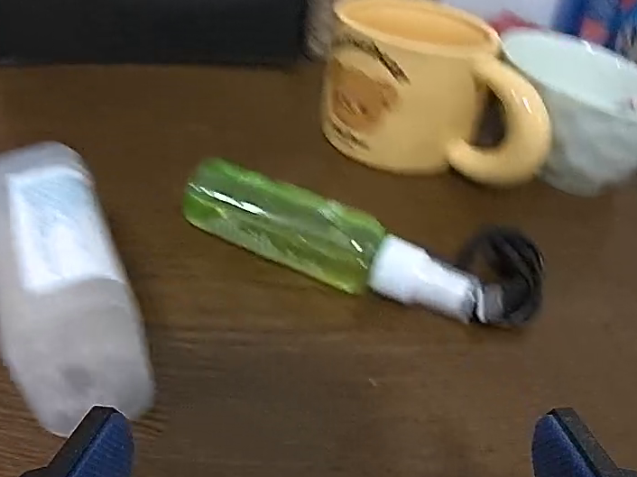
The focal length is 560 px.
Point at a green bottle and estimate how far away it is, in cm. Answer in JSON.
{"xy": [299, 228], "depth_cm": 22.2}
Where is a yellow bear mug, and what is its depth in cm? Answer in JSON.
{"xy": [414, 69], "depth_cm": 26.1}
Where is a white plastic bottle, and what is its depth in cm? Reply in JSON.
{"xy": [69, 330], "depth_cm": 12.9}
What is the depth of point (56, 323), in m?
0.125
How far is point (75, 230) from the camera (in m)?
0.147
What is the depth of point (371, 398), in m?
0.193
